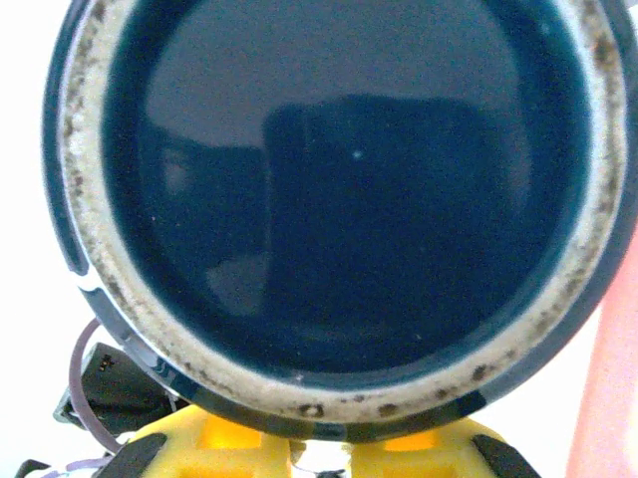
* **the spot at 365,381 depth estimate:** 55mm.
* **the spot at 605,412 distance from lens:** 320mm.
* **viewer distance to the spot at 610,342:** 335mm.
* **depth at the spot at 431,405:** 55mm.
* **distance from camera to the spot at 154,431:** 64mm.
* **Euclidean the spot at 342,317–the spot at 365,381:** 10mm.
